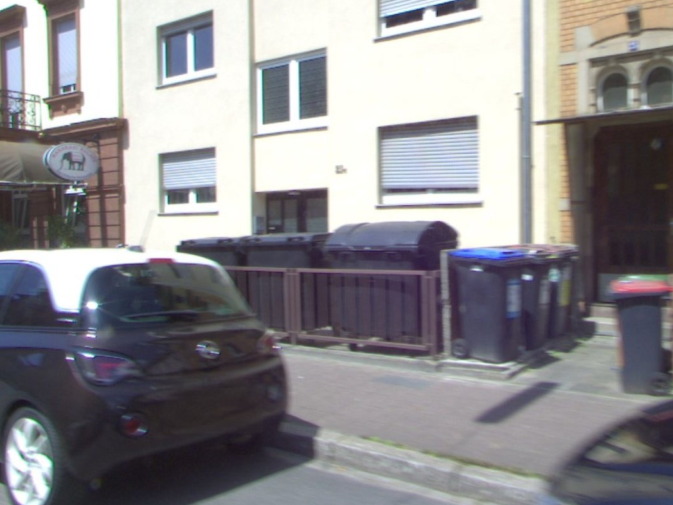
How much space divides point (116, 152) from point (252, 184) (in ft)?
14.8

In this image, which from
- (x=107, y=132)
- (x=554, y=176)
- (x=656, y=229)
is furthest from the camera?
(x=107, y=132)

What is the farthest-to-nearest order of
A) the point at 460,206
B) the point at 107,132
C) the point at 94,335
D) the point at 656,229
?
1. the point at 107,132
2. the point at 460,206
3. the point at 656,229
4. the point at 94,335

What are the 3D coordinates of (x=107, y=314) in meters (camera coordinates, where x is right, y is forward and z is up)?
(-1.34, 3.95, -0.35)

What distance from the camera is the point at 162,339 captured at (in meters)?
3.96

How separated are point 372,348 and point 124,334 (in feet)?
13.6

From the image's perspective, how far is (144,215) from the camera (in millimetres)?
15185

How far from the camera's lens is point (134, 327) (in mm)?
3867

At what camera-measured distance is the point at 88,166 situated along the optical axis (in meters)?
15.6

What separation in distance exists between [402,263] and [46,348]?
12.5 feet

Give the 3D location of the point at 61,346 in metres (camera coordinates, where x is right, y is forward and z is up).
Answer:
(-1.52, 3.80, -0.51)

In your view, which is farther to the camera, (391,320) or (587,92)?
(587,92)

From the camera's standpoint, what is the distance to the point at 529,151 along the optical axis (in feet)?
28.8

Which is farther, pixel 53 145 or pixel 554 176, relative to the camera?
pixel 53 145

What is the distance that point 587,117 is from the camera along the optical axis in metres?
8.02

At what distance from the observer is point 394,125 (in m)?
10.5

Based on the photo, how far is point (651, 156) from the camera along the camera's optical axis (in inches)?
312

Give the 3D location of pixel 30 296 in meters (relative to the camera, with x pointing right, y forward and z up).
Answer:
(-1.75, 3.94, -0.24)

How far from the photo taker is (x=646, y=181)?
8022mm

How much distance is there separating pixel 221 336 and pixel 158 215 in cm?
1119

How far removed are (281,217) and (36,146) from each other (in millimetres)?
6707

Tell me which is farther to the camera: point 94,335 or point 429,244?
point 429,244

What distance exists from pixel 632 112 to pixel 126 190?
12.0 m
